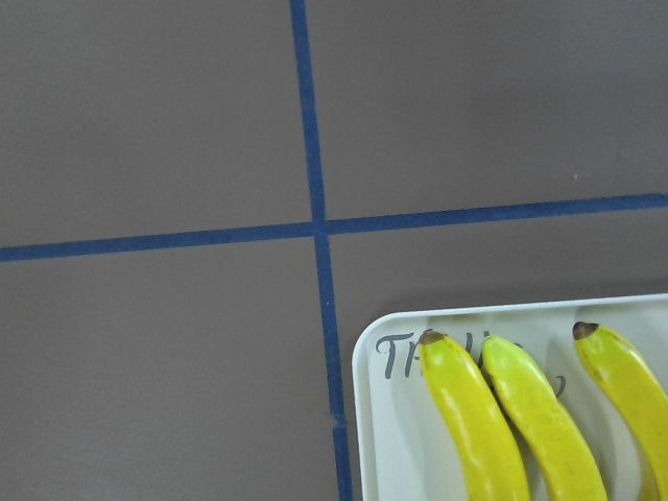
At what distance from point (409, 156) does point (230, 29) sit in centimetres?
14.6

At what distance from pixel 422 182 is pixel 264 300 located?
0.442 ft

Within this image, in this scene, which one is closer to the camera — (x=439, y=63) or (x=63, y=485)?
(x=439, y=63)

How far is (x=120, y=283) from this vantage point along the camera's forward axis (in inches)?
13.18

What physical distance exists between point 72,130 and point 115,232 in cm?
7.4

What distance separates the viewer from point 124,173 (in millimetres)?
329

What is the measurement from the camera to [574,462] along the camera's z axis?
0.304 meters

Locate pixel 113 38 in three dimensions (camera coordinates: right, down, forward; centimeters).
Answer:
(-14.8, -14.4, 32.3)

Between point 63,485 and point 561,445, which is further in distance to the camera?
point 63,485

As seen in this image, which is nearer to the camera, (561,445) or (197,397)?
(561,445)

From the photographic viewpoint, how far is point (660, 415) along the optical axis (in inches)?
11.94

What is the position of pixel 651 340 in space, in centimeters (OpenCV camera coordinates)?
(22.1, 6.1, 33.7)

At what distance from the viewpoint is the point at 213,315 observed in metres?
0.336

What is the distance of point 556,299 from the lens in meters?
0.336

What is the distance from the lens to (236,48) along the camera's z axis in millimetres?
323

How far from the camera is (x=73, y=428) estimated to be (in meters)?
0.342

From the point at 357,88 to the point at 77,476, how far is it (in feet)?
1.101

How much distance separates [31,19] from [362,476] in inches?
14.99

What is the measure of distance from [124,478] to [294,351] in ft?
0.501

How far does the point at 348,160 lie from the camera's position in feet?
1.078

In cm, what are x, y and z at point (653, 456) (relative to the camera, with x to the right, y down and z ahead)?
(20.4, 13.0, 30.8)
